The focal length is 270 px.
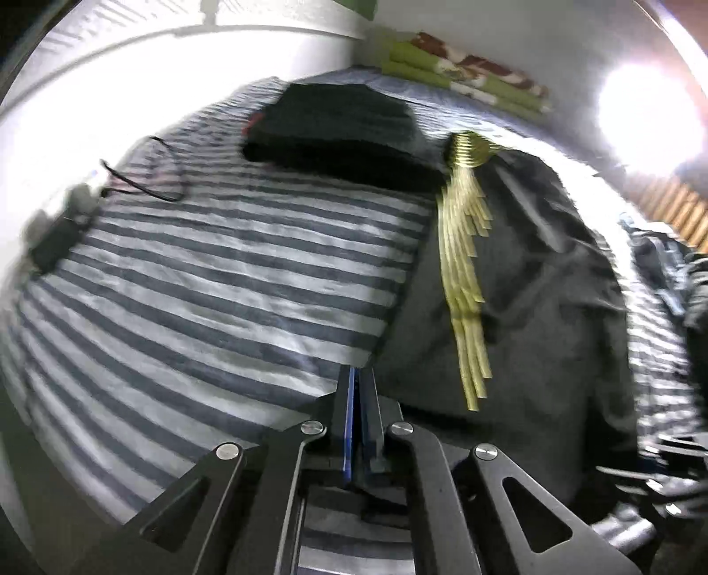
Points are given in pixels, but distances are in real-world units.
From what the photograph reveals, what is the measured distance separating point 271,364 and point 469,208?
8.09 inches

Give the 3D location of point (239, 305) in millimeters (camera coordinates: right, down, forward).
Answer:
(-64, 2, 142)

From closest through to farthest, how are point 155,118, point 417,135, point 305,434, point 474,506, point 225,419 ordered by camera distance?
point 474,506 < point 305,434 < point 225,419 < point 417,135 < point 155,118

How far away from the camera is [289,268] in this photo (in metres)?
0.162

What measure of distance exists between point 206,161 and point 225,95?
1.254ft

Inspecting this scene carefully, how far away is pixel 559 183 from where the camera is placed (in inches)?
10.83

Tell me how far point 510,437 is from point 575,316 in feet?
0.367

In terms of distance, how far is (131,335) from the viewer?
0.391ft

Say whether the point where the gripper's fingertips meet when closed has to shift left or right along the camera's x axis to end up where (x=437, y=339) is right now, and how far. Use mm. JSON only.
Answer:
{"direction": "right", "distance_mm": 43}

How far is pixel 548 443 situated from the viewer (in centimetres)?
10.3

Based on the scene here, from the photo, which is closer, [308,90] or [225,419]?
[225,419]

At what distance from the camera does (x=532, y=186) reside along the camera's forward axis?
0.265m

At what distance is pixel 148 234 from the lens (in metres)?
0.168

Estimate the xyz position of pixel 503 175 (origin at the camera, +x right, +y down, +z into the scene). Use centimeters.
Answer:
(17.9, -15.4, 27.0)

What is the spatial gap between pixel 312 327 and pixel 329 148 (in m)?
0.152

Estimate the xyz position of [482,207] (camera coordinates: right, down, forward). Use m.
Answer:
(0.120, -0.090, 0.227)

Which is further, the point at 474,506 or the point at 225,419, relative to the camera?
the point at 225,419

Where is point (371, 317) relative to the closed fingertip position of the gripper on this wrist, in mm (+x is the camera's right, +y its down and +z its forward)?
(9, -27, 17)

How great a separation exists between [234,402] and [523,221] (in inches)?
10.58

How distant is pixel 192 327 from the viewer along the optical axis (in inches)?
5.09

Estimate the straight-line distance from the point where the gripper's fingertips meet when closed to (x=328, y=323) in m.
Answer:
0.030

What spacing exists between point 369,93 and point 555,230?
30.1 centimetres

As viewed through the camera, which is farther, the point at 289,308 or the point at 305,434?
the point at 289,308

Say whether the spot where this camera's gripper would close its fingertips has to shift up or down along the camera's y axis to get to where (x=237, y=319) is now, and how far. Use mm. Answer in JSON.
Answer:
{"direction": "up", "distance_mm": 26}

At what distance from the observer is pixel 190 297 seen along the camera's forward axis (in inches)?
5.51

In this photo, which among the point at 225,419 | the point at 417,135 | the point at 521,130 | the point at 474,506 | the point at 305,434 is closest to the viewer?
the point at 474,506

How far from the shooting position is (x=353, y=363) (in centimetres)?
13.0
